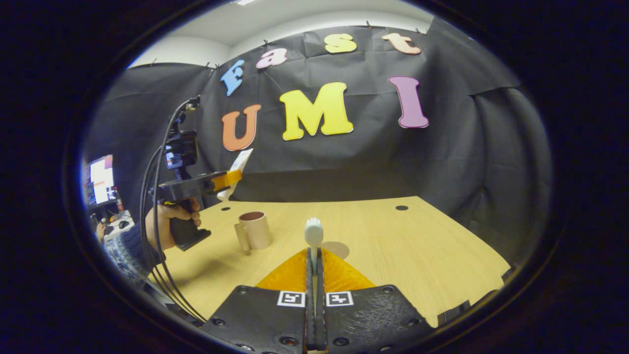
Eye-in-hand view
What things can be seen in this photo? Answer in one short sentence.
A wooden table, a mug, colourful letters on a black backdrop, a hand holding a gripper device, and another gripper in front.
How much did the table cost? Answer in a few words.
Can't tell from the photo.
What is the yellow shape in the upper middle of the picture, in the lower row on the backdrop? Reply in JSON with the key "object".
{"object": "letter M"}
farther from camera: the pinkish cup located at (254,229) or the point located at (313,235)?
The pinkish cup
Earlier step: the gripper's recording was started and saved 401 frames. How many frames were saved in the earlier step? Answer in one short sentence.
The earlier step saved 401 frames.
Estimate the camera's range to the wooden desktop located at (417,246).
299 mm
